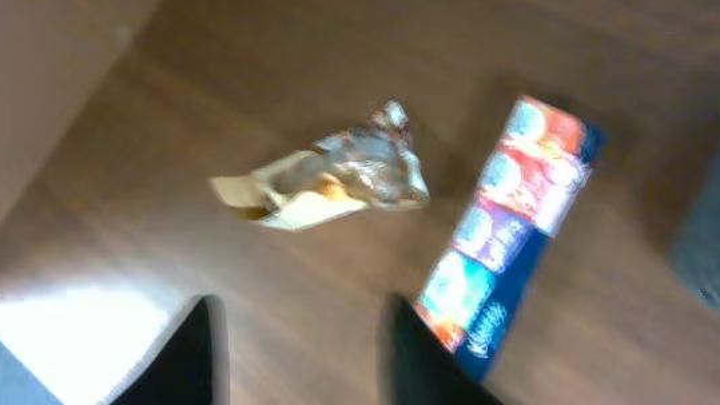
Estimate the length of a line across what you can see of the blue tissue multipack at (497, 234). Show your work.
Actual size ≈ 7.0 cm
Edge pixels: (462, 217), (539, 256)
Size in the image = √((539 - 462)² + (256 - 217)²) = 86 px
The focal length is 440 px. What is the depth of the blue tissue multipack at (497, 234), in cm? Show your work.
Depth = focal length × actual size / size in the image = 440 × 7.0 / 86 = 35.8 cm
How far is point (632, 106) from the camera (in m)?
0.435
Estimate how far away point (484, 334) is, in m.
0.356
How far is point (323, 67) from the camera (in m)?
0.518
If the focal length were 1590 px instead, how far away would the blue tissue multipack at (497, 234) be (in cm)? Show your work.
Depth = focal length × actual size / size in the image = 1590 × 7.0 / 86 = 129.4 cm
